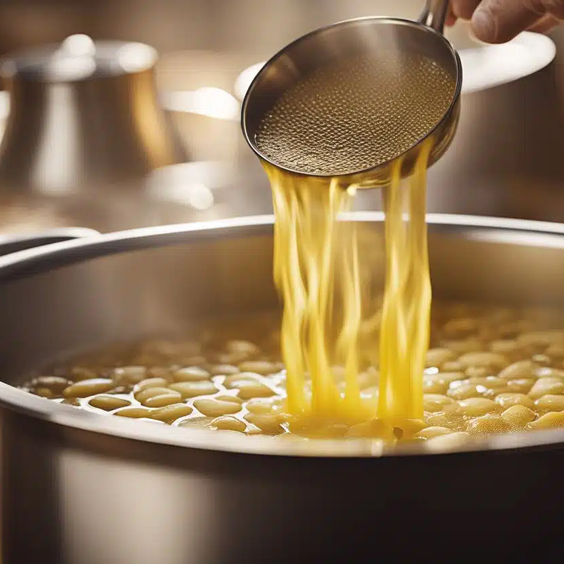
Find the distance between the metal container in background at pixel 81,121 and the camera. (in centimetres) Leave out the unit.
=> 91.0
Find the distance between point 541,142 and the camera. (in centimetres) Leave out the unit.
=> 114.5
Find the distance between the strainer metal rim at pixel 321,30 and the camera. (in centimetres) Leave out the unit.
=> 65.6
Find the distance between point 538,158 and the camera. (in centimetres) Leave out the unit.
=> 115.1
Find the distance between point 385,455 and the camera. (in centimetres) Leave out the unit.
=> 46.5
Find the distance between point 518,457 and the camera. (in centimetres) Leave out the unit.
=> 46.9
